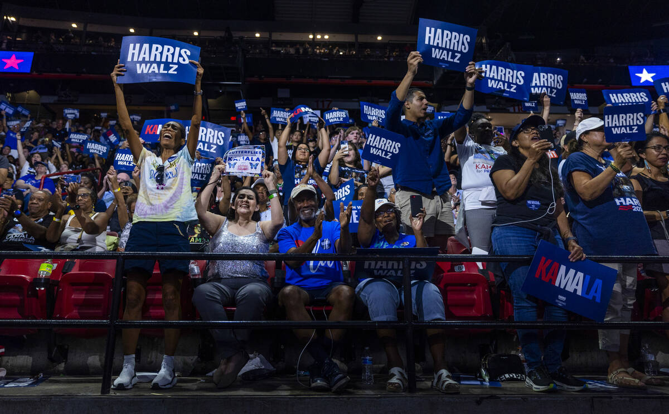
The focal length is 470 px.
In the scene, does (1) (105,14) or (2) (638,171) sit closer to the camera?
(2) (638,171)

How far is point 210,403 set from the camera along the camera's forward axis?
2.76 m

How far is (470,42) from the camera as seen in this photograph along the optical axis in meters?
4.97

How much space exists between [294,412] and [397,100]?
2.78 metres

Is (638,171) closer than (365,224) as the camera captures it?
No

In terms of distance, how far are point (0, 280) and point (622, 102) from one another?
7.21m

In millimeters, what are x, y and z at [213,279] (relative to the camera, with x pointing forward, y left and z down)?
(3754, 964, 583)

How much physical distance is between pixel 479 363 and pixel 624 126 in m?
2.42

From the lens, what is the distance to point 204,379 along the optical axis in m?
3.56

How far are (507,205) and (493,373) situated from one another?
4.10 ft

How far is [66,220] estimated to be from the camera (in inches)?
214

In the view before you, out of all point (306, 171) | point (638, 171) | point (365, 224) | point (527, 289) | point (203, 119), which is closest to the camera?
point (527, 289)

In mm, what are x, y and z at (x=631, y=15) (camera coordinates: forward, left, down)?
(20812, -13141, -8465)

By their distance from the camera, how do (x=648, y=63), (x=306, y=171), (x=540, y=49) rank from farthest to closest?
(x=540, y=49), (x=648, y=63), (x=306, y=171)

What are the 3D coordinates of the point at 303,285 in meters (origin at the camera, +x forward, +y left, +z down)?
(3.77, 0.25, 0.63)

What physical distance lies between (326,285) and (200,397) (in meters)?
1.31

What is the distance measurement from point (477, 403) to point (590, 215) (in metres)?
1.75

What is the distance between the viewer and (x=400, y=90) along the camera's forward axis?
4219mm

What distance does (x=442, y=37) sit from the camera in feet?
16.0

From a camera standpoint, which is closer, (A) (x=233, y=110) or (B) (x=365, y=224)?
(B) (x=365, y=224)

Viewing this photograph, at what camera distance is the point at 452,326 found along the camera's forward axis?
9.67ft

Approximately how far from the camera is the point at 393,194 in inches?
192

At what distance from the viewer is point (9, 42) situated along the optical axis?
16.8 m
